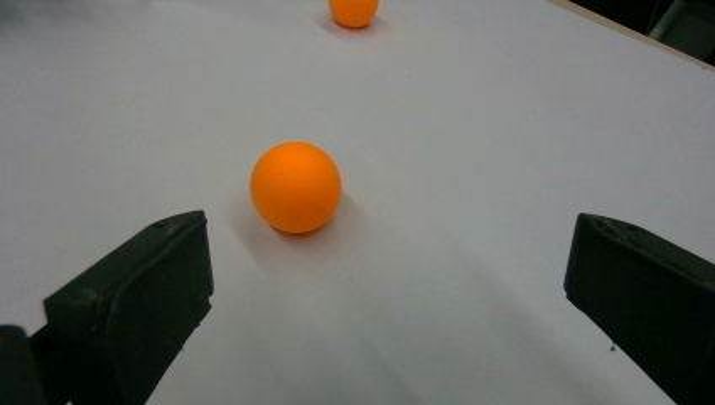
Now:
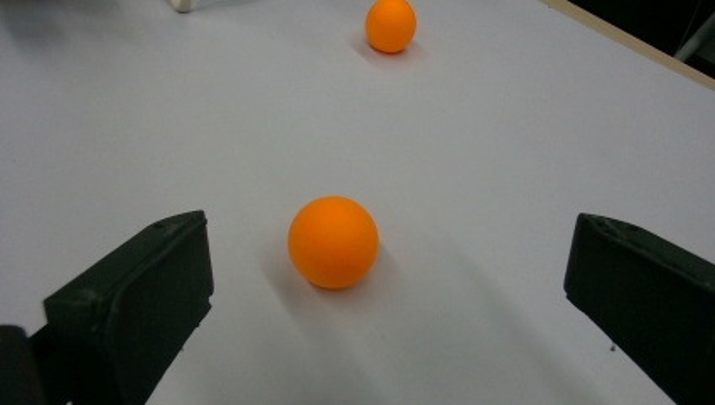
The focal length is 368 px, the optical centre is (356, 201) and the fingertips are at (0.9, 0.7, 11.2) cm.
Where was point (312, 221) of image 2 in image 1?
[276, 167]
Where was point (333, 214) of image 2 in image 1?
[296, 157]
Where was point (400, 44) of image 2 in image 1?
[364, 18]
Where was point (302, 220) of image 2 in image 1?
[266, 165]
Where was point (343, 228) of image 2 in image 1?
[307, 174]
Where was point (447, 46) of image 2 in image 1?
[412, 21]
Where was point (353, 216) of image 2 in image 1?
[316, 160]
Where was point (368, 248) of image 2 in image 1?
[332, 192]
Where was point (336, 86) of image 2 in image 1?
[301, 58]
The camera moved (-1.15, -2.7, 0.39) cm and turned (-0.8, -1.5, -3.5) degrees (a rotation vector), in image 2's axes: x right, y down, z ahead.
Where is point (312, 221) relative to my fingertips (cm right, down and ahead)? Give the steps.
In image 1: (276, 167)
Lens distortion: small
Without the rotation = (276, 167) rotated by (0.8, 1.5, 3.5) degrees = (288, 157)
Shift in y = 157 - 221 = -64 px
Pixels from centre = 157 - 201 = -44 px
Depth = (focal length * move down - pixels from centre * move ahead) / shift = (368 * (-2.7) - (-44) * 0.39) / (-64) = (-993.6 - (-17.16)) / (-64) = -976.44 / (-64) = 15.3 cm
Right of the camera = (x - centre x) * depth / focal length = (312 - 356) * 15.3 / 368 = -1.8 cm
Down from the camera = (y - centre y) * depth / focal length = (221 - 201) * 15.3 / 368 = 0.8 cm
From the fingertips = (right, down, depth) - fingertips = (-1.8, 0.8, 15.3) - (0.9, 0.7, 11.2) = (-2.7, 0.1, 4.1) cm
Between the fingers? no
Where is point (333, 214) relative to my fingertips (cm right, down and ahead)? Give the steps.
In image 1: (296, 157)
Lens distortion: small
Without the rotation = (296, 157) rotated by (0.8, 1.5, 3.5) degrees = (309, 149)
Shift in y = 149 - 214 = -65 px
Pixels from centre = 149 - 201 = -52 px
Depth = (focal length * move down - pixels from centre * move ahead) / shift = (368 * (-2.7) - (-52) * 0.39) / (-65) = (-993.6 - (-20.28)) / (-65) = -973.32 / (-65) = 15.0 cm
Right of the camera = (x - centre x) * depth / focal length = (333 - 356) * 15.0 / 368 = -0.9 cm
Down from the camera = (y - centre y) * depth / focal length = (214 - 201) * 15.0 / 368 = 0.5 cm
From the fingertips = (right, down, depth) - fingertips = (-0.9, 0.5, 15.0) - (0.9, 0.7, 11.2) = (-1.8, -0.2, 3.8) cm
Between the fingers? no
